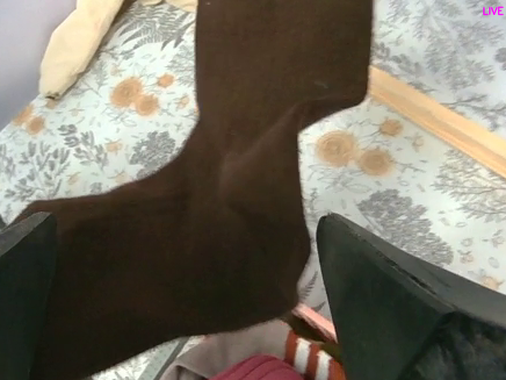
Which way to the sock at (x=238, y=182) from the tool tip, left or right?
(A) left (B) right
B
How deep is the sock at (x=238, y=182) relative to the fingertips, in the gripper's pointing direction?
1.2 cm
